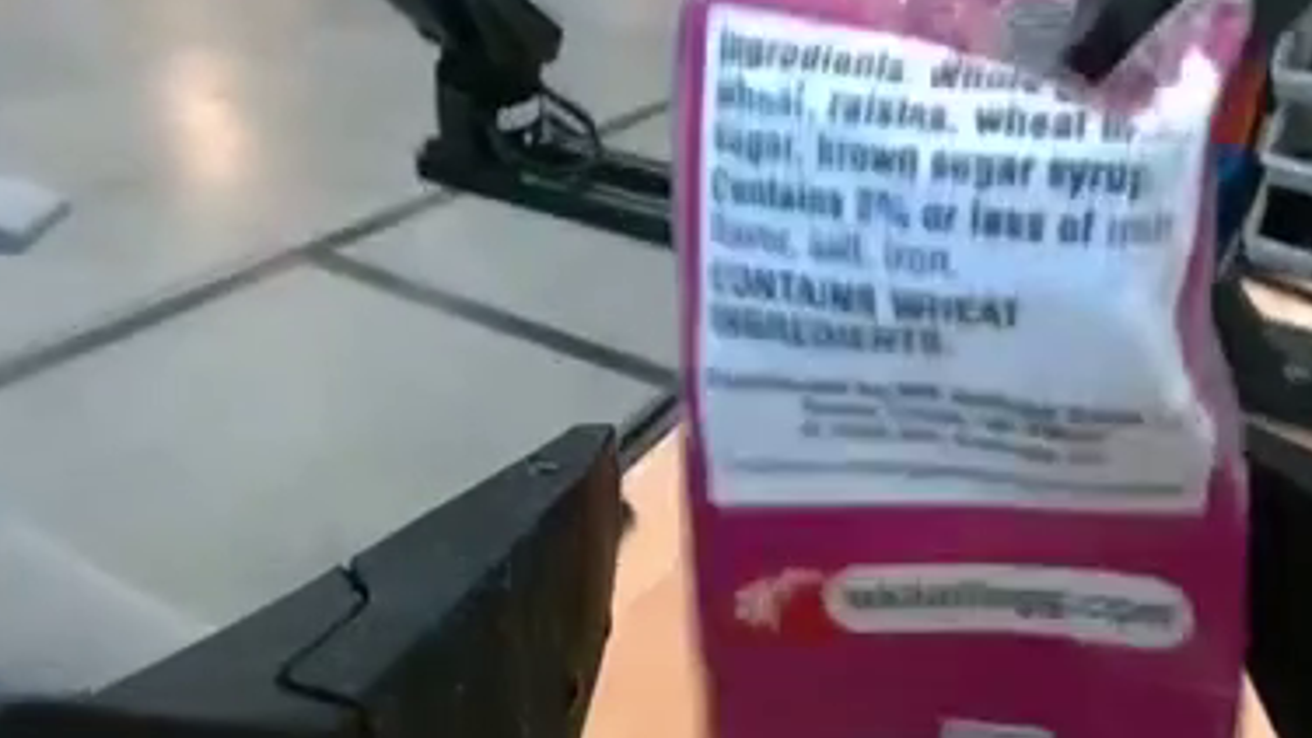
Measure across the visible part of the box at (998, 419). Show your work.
Actual span ≈ 3.7 cm
Opposite edges: (687, 419), (1233, 419)
Span in the image = 1233 − 687 = 546 px
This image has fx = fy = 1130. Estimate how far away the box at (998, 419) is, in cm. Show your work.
Distance = focal length × actual span / span in the image = 1130 × 3.7 / 546 = 7.7 cm
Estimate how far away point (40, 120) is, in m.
2.904
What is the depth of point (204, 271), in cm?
227.2
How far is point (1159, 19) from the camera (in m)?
0.081
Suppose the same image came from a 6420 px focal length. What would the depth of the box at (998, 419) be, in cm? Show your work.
Distance = focal length × actual span / span in the image = 6420 × 3.7 / 546 = 43.5 cm
